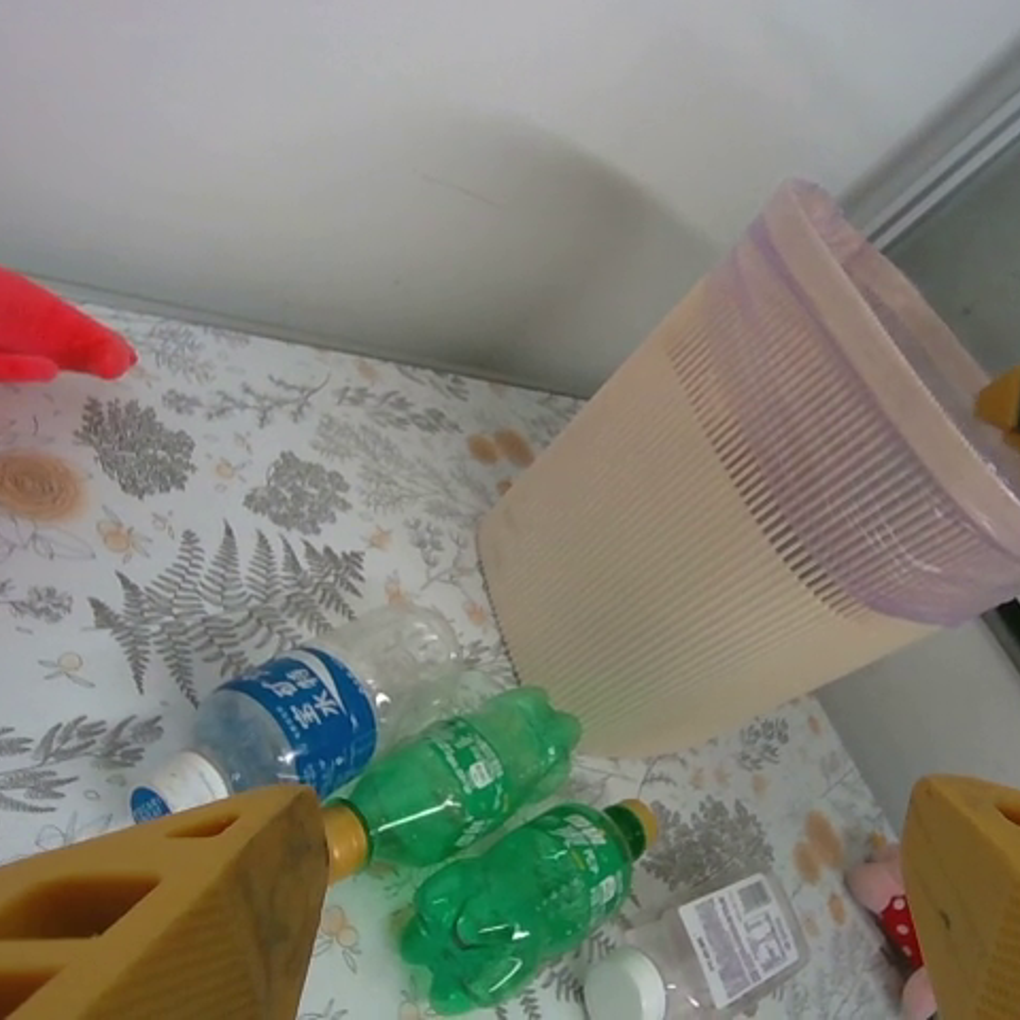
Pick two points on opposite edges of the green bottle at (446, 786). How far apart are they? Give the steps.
Real span ≈ 5.5 cm
Endpoints: (415, 738), (479, 838)
Apparent span = √((479 − 415)² + (838 − 738)²) = 119 px
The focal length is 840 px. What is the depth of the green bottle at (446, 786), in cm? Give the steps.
Depth = focal length × real span ÷ apparent span = 840 × 5.5 ÷ 119 = 38.8 cm
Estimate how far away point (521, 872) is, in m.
0.381
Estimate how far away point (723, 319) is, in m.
0.438
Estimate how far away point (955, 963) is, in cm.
8.2
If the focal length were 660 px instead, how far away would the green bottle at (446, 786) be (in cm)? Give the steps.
Depth = focal length × real span ÷ apparent span = 660 × 5.5 ÷ 119 = 30.5 cm
